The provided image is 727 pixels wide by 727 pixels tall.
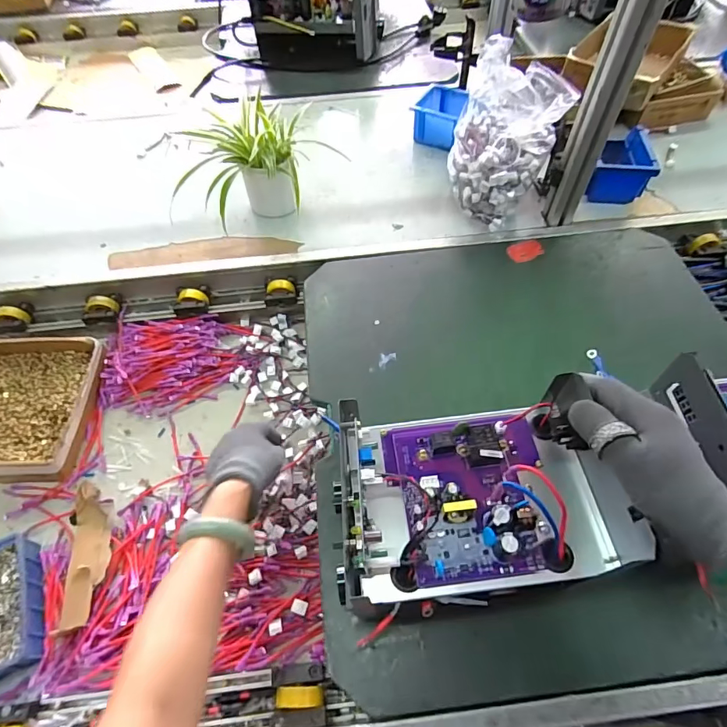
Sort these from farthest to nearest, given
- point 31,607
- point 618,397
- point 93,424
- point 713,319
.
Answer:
point 93,424
point 713,319
point 31,607
point 618,397

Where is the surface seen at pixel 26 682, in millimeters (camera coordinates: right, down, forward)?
(-372, 353, 496)

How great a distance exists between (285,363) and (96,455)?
0.304 metres

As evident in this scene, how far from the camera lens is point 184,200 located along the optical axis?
74.2 cm

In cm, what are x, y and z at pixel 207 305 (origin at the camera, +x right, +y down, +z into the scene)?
(-25.9, -9.7, 74.7)

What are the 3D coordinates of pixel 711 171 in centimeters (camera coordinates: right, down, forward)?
(77.4, -42.9, 100.1)

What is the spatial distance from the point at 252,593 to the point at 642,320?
61.1 cm

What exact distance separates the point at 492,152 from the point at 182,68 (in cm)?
104.4

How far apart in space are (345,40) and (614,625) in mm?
1245

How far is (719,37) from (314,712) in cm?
167.4

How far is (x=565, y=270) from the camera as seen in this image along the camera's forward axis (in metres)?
0.699

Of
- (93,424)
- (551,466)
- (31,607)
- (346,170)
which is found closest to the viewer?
(551,466)

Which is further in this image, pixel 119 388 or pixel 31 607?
pixel 119 388

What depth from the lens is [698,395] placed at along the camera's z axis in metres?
0.368

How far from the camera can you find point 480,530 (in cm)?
35.7

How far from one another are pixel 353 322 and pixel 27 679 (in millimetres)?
572

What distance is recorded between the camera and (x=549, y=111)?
65.5 cm

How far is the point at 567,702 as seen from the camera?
41.4 centimetres

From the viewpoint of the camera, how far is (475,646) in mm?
434

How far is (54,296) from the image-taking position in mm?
734

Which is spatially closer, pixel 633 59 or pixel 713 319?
pixel 633 59

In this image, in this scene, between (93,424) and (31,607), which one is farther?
(93,424)

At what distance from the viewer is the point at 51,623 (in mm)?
529
